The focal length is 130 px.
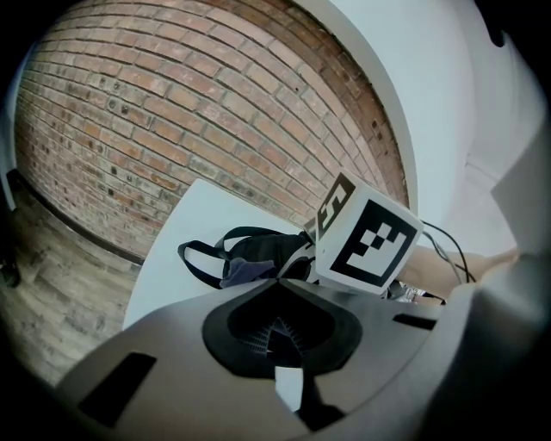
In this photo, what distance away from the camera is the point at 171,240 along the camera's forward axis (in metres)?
0.206

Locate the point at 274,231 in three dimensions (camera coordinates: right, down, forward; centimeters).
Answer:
(-0.3, 4.7, 41.8)

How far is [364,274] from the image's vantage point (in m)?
0.076

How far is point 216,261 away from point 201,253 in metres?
0.033

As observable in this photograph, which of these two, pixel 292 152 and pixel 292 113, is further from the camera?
pixel 292 152

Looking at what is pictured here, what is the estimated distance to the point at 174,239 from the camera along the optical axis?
21.1 cm

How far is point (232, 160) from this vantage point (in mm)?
422

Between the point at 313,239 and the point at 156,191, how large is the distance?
591mm

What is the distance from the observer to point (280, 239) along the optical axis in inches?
12.71

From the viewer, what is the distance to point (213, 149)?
384 mm

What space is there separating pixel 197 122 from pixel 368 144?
0.701 meters

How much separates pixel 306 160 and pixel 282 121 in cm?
17.4

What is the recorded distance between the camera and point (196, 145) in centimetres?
35.9

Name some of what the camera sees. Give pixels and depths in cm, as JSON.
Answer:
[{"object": "backpack", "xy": [257, 251], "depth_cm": 27.6}, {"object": "cloth", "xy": [244, 270], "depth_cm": 18.4}]

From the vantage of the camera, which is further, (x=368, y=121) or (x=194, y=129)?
(x=368, y=121)

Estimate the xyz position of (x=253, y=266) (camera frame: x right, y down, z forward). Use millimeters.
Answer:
(-33, 77, 192)

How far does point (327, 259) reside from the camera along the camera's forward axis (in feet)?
0.257

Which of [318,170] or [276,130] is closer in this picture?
[276,130]
